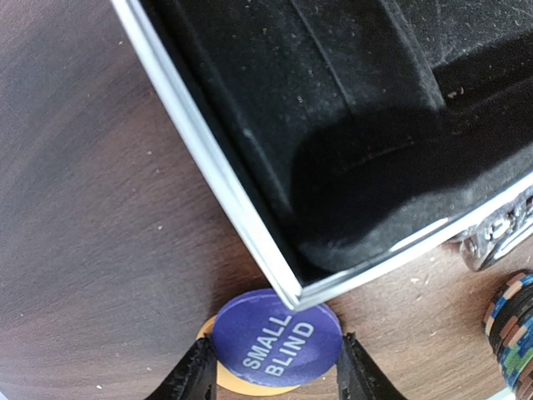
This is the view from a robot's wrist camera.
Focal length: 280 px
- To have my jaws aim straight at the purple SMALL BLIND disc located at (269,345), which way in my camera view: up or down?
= up
